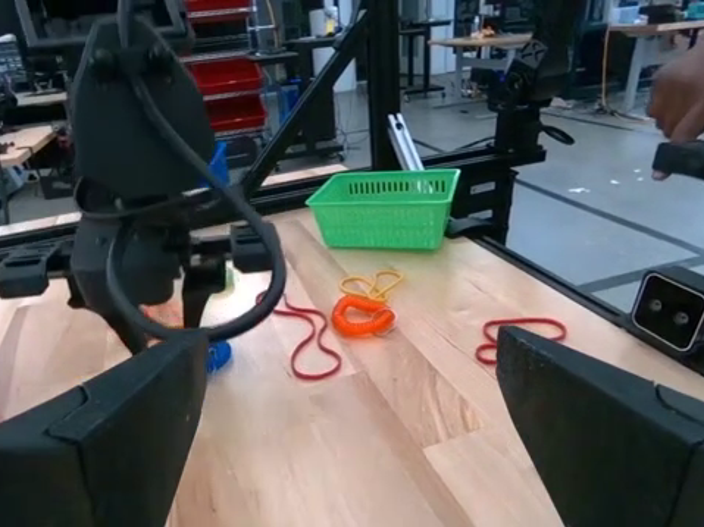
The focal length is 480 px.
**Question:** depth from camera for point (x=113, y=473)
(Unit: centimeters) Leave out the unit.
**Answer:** 6.3

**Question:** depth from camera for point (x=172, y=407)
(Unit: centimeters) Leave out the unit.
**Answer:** 8.3

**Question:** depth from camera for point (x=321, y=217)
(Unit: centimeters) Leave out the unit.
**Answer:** 52.0

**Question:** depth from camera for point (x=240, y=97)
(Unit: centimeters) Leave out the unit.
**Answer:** 351.4

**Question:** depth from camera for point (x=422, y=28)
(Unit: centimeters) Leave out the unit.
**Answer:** 496.5

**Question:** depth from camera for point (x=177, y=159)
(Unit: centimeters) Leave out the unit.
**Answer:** 21.5

